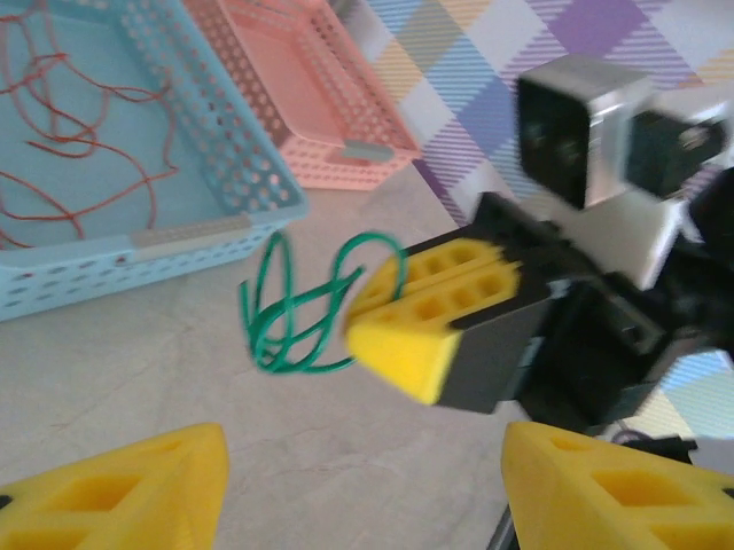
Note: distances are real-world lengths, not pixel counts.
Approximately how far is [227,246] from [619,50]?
579mm

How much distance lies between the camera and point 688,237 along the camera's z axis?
20.0 centimetres

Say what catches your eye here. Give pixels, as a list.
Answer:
- green cable (296,320)

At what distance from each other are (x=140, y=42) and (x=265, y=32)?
0.247m

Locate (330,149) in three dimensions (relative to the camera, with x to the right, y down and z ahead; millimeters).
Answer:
(-28, -121, 430)

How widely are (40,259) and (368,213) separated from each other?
0.389 m

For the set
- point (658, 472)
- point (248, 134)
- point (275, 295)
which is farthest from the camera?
point (275, 295)

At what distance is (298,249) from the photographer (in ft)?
1.423

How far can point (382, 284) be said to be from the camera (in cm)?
16.7

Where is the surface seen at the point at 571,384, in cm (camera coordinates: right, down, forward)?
(7.9, 4.0, 16.7)

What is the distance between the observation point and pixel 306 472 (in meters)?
0.315

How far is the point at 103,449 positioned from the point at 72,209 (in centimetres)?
16.2

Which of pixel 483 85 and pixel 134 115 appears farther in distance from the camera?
pixel 483 85

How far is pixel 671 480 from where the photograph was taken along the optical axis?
6.6 cm

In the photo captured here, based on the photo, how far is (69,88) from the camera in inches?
13.99

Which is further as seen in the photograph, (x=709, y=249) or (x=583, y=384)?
(x=709, y=249)

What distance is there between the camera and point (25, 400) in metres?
0.235

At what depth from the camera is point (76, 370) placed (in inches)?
10.14
